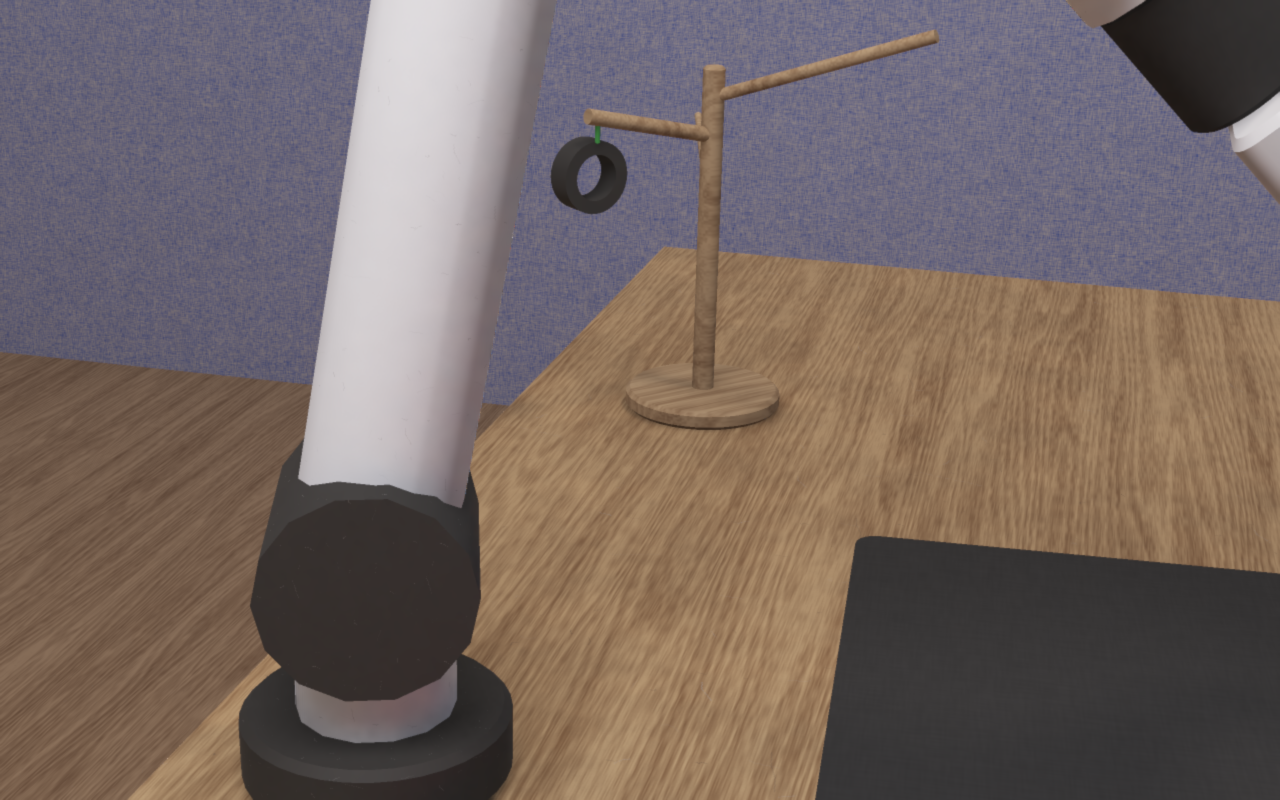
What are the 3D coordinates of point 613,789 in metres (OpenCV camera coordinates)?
(-0.012, 0.182, 0.822)

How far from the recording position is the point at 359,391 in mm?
737

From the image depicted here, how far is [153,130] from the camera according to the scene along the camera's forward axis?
3.966m

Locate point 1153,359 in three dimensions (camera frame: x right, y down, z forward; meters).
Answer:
(0.421, -0.033, 1.441)

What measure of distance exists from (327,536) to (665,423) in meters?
0.555

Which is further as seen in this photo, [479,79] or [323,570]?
[323,570]

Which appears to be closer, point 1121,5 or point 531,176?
point 1121,5

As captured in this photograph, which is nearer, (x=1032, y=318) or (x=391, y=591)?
(x=391, y=591)

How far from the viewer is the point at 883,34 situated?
351.9 centimetres

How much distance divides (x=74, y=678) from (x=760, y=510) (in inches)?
76.51

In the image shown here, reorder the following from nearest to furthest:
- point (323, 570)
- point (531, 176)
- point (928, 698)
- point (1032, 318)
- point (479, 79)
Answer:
point (479, 79)
point (323, 570)
point (928, 698)
point (1032, 318)
point (531, 176)

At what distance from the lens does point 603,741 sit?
862 mm

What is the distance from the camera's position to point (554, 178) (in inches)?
47.29

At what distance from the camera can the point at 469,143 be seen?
0.703 metres

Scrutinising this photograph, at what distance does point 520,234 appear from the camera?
384.2 centimetres

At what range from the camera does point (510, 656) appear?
941 millimetres

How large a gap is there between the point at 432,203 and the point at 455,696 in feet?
0.810

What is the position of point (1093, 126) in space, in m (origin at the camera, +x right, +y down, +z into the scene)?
(0.898, -0.542, 3.483)

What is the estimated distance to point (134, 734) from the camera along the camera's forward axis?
2.622 m

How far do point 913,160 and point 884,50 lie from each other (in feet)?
8.092

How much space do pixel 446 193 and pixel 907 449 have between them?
0.606 m

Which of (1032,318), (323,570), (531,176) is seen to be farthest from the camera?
(531,176)

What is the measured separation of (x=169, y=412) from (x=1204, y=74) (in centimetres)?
339.8
